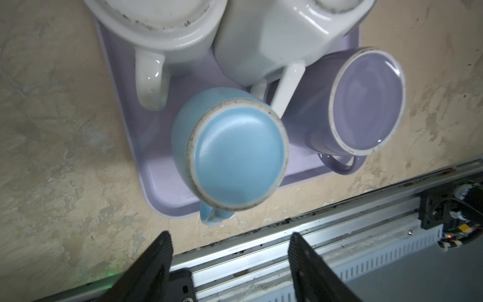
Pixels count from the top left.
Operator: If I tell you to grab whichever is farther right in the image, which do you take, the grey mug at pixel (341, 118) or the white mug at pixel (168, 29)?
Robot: the grey mug
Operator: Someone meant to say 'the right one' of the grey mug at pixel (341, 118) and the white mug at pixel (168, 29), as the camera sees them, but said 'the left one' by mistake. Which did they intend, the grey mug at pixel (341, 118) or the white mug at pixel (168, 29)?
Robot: the grey mug
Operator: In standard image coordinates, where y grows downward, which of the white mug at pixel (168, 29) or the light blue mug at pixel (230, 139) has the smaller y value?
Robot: the white mug
